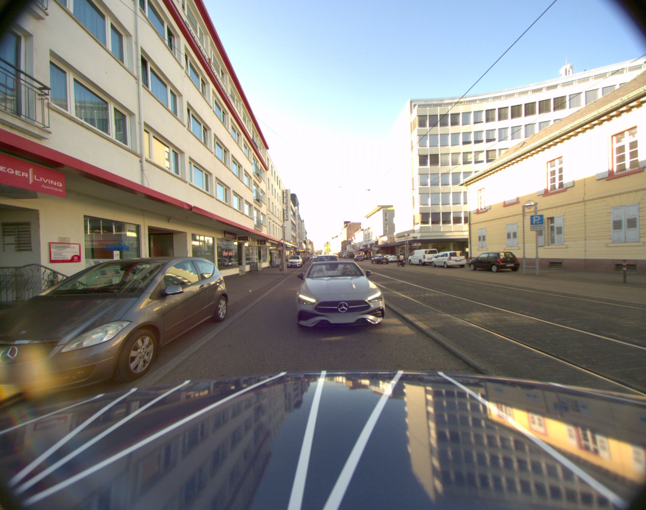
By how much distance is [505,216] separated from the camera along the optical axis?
19.9m

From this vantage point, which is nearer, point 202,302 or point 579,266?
point 202,302

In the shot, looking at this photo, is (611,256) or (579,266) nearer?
(611,256)

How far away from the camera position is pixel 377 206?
6277cm

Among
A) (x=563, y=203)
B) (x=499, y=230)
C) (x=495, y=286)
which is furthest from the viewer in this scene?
(x=499, y=230)

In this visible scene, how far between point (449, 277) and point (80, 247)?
17279mm

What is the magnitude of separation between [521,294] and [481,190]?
19.4 metres

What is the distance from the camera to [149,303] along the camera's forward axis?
10.8 ft

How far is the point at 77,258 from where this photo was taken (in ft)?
20.0

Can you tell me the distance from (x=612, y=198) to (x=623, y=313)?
12451 mm

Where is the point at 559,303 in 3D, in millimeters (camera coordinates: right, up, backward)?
(6845, -1347, -6602)

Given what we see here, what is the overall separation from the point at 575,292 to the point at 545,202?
11.2 meters

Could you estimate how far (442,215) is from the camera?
37250 mm

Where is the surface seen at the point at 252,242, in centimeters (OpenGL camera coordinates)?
(-694, 149, -2188)

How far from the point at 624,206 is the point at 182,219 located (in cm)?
2249

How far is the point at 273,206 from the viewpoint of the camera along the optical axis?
34406 millimetres

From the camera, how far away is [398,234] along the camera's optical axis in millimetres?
46507

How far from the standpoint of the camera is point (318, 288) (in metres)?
5.06

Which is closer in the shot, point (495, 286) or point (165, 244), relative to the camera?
point (495, 286)

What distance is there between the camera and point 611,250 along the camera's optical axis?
505 inches

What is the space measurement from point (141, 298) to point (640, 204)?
2082cm

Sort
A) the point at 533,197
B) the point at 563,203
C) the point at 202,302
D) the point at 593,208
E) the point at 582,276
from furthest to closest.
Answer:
the point at 533,197 → the point at 563,203 → the point at 593,208 → the point at 582,276 → the point at 202,302

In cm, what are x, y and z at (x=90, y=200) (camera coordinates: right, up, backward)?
(-646, 158, -628)
